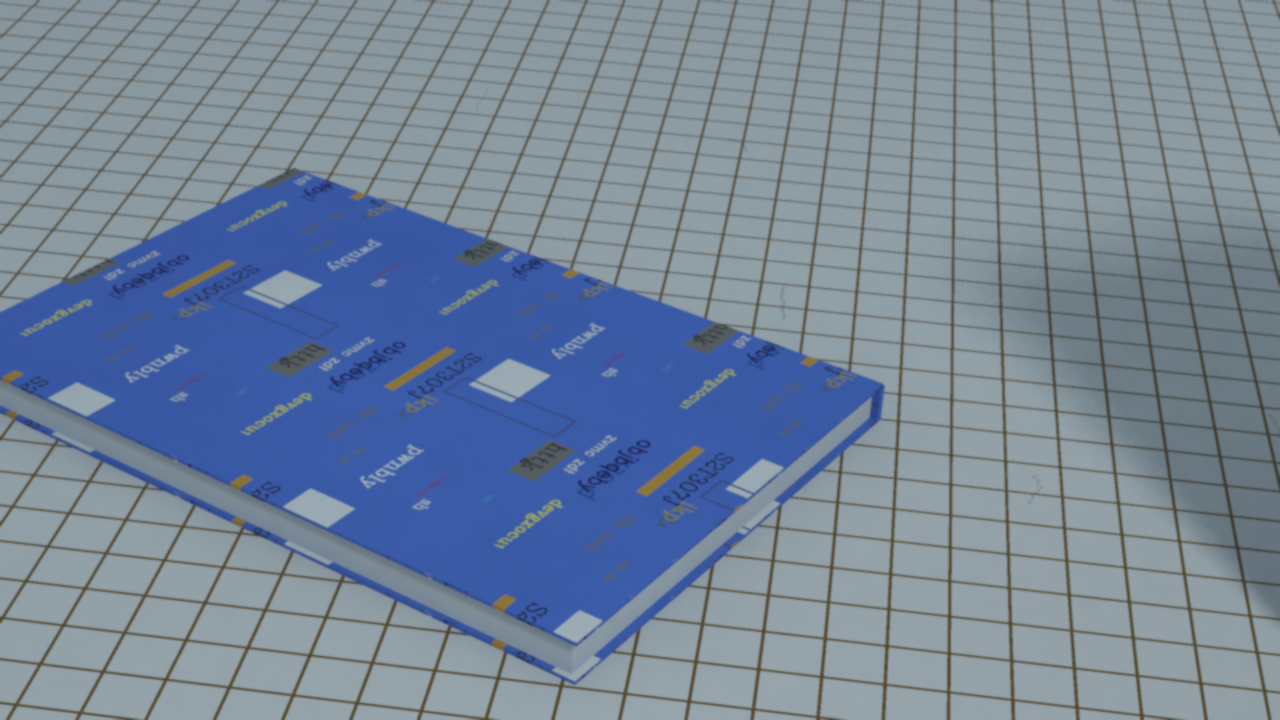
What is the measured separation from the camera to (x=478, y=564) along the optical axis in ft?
1.543

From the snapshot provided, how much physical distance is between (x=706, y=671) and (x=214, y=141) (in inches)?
11.44

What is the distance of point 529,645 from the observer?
45.9 centimetres

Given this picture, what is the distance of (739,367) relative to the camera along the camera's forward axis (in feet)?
1.799

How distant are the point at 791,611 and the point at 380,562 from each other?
0.091 m

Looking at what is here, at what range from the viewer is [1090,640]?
0.476 metres

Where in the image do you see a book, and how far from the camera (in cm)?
[430,411], 52.3 cm

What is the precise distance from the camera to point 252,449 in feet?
1.656

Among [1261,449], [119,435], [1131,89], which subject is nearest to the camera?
[119,435]

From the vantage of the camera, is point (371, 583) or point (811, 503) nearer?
point (371, 583)

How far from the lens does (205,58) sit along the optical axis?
0.729m

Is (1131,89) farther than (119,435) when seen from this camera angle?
Yes

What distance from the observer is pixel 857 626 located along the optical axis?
1.563 feet

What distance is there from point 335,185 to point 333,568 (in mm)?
173

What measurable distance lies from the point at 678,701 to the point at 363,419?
115mm

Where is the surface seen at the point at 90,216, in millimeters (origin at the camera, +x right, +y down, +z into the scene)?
(-158, -41, 626)

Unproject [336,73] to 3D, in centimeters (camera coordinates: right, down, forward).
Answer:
(-10.1, -9.5, 72.4)

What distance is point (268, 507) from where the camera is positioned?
491 millimetres
